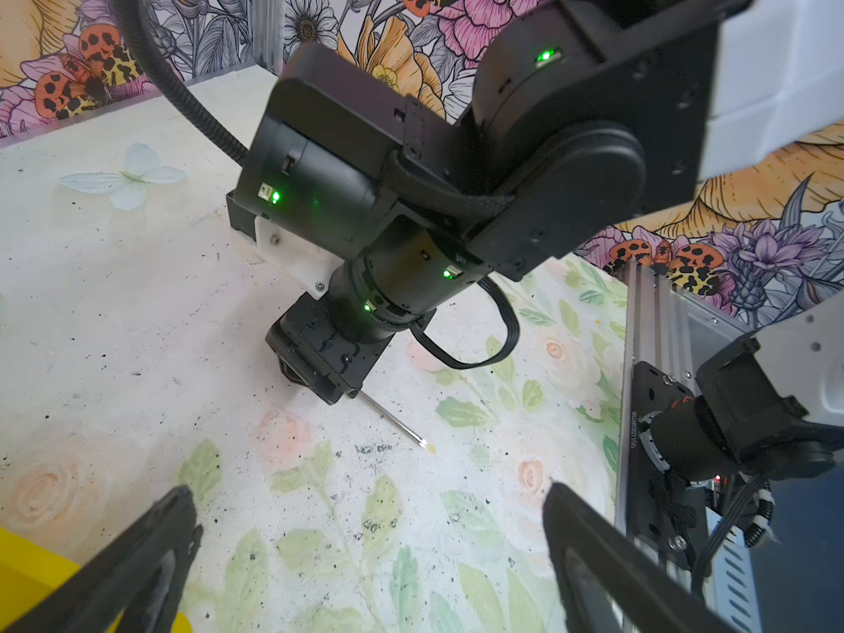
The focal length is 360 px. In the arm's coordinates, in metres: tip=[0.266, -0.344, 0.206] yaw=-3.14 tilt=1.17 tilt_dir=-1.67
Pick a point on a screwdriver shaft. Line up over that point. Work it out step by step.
Screwdriver shaft: at (393, 421)
Spot straight below the gripper: (304, 578)
Offset right in the picture ≈ 0.066 m
Offset up in the picture ≈ 0.107 m
Picture right, in the arm's axes = (cos(yaw), sin(yaw)) = (cos(-3.14), sin(-3.14)) = (-1.000, -0.002)
Picture up, in the arm's axes = (-sin(yaw), cos(yaw)) = (0.002, -1.000)
Move = offset right * picture right + offset up * picture up = 0.066 * (-1.000, -0.002) + 0.107 * (0.002, -1.000) = (-0.066, -0.107) m
Goal = tip + move = (0.266, -0.344) + (-0.066, -0.107) = (0.200, -0.451) m
Distance to move = sqrt((-0.066)^2 + (-0.107)^2) = 0.126 m
Lined up already (within 0.02 m)? 0.126 >= 0.02, so no
